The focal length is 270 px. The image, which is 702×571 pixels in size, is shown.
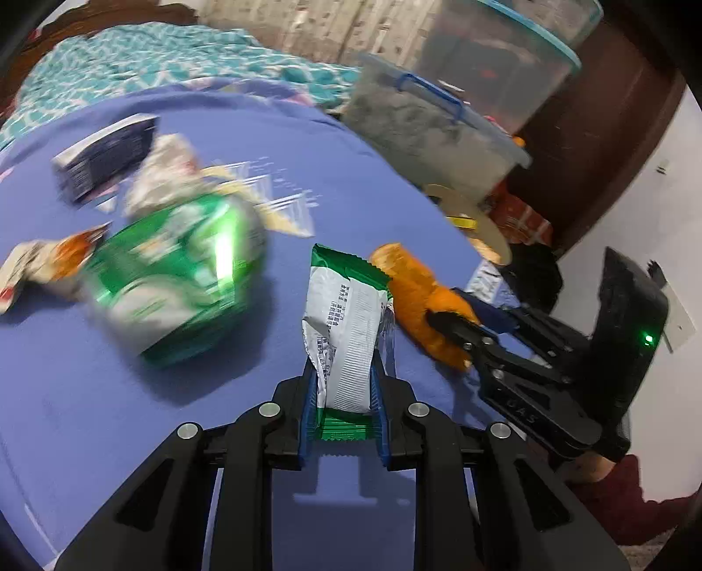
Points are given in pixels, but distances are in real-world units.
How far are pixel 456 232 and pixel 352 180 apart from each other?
16.2 centimetres

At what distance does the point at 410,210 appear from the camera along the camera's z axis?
13.17 inches

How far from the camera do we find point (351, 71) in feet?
2.184

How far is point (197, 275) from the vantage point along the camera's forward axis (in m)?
0.111

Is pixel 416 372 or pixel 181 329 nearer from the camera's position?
pixel 181 329

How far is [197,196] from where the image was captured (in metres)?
0.131

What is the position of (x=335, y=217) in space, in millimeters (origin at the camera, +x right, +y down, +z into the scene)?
(-9, -78, 263)

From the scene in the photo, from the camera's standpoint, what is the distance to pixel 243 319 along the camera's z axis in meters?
0.160

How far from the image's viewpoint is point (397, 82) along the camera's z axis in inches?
16.81

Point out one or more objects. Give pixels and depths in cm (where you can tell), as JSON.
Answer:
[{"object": "crumpled silver wrapper", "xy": [162, 171], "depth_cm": 14.6}, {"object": "dark carton", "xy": [105, 154]}, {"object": "crushed green can", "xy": [184, 272], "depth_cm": 10.9}, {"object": "peel", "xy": [413, 290], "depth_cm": 18.9}, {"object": "orange-white packet", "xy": [48, 264]}, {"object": "purple bedsheet", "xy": [110, 417]}]

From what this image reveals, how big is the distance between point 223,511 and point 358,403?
6.9 cm

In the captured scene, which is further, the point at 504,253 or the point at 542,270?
the point at 542,270

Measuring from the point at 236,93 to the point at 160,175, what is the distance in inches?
15.68

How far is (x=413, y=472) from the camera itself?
0.457 ft

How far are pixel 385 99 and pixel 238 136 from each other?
378 mm

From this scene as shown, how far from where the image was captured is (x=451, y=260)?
305 mm

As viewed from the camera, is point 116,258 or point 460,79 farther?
point 460,79

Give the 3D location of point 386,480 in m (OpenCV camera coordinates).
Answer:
(0.025, 0.110, 0.132)
